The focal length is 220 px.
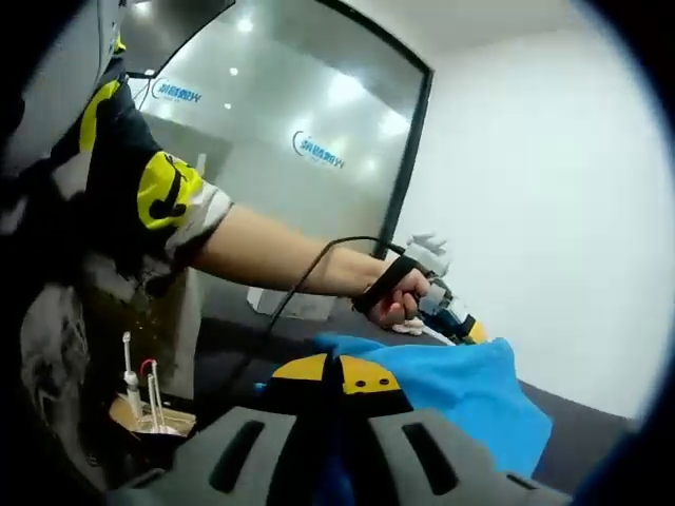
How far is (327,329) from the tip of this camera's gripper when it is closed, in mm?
364

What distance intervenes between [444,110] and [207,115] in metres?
1.143

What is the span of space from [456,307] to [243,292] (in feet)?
1.500

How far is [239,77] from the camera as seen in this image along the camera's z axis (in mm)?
616

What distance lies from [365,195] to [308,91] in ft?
1.782

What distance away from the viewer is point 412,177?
40.59 inches

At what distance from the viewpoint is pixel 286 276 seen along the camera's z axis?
10.32 inches

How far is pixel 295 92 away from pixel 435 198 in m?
0.747

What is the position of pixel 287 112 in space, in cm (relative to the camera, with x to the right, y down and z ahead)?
(-19.4, -55.5, 74.5)

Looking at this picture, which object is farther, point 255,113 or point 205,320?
point 255,113

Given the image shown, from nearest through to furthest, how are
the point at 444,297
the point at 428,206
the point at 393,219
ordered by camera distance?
the point at 444,297
the point at 428,206
the point at 393,219

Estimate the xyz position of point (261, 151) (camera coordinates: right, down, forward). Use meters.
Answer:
(-0.279, -0.374, 0.736)

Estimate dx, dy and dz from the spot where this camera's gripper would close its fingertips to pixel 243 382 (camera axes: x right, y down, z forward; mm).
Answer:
(-112, 86, 68)

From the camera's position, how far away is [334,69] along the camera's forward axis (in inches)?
31.06

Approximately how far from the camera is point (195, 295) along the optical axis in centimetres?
74.3

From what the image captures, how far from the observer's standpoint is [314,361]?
0.333 feet

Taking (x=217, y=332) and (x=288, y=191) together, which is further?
(x=288, y=191)

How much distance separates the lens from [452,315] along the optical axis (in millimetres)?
243

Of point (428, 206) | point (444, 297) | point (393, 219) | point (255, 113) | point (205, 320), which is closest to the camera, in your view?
point (444, 297)

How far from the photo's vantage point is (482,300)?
1.923 feet

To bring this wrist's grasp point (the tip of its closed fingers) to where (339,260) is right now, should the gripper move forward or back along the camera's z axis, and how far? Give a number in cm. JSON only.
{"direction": "forward", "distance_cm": 15.8}

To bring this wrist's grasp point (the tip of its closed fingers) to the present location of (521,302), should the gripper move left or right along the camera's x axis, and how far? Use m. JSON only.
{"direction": "right", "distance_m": 0.528}

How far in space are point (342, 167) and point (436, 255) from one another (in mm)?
724

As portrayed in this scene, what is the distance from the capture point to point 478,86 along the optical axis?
73.2 cm

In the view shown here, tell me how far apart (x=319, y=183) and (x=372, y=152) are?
1.062 ft

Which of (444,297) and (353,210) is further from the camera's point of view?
(353,210)

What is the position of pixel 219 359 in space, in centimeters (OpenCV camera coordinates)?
(-13.9, 13.0, 21.7)
